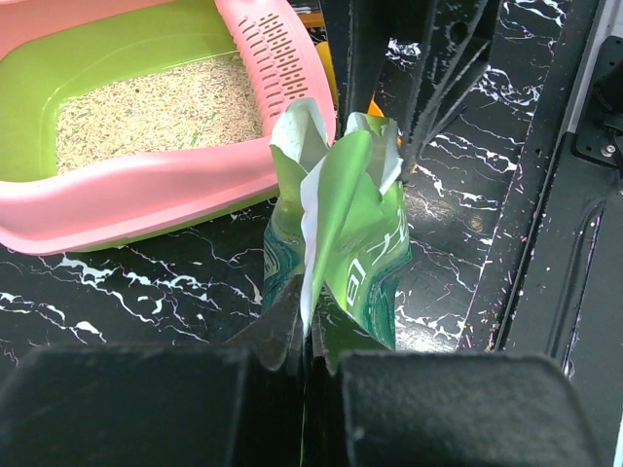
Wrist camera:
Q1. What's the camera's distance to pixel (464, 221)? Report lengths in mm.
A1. 436 mm.

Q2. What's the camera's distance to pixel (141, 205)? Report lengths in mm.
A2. 342 mm.

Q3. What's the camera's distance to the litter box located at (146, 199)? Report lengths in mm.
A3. 337 mm.

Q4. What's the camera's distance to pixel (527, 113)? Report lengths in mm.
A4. 481 mm.

